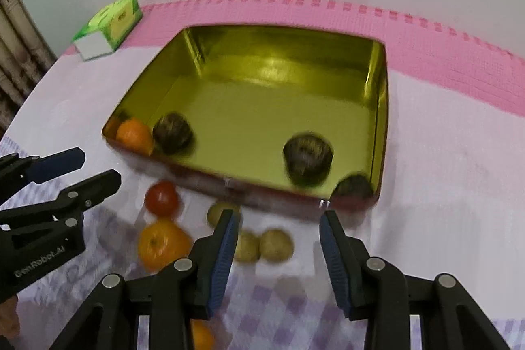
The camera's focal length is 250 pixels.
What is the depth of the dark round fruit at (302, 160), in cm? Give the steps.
Actual span ≈ 3.7 cm
Opposite edges: (285, 164), (332, 154)
Span in the image = √((332 − 285)² + (164 − 154)²) = 48 px
Distance from the camera = focal length × actual span ÷ span in the image = 250 × 3.7 ÷ 48 = 19.3 cm
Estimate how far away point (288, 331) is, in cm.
14.3
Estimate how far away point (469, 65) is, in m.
0.257
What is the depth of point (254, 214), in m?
0.191
